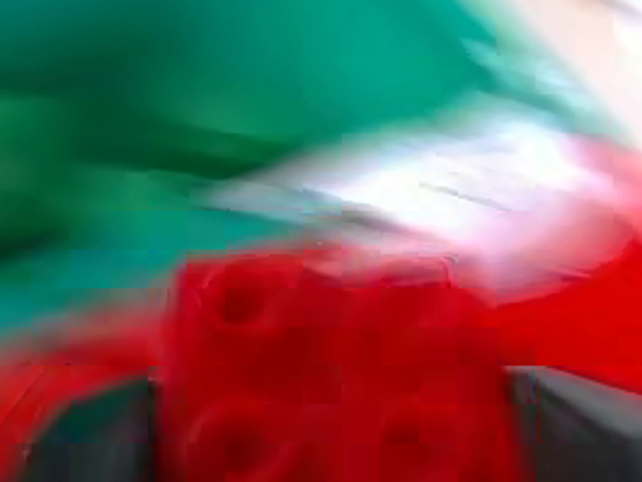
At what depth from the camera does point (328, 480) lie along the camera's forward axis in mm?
87

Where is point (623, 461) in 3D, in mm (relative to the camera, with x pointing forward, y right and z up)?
(72, 23, -17)

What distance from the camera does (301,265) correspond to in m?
0.094

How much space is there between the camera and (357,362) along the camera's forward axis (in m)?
0.091

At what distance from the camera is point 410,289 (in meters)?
0.095

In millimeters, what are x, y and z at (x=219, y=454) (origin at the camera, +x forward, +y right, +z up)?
(85, -9, -19)

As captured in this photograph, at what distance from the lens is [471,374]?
9.5 centimetres

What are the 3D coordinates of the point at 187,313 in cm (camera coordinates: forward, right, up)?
(9.1, -1.3, -0.7)

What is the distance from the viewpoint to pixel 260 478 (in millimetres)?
85

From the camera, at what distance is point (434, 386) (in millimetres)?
93

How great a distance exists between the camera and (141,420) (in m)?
0.083

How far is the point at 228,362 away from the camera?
0.089 m
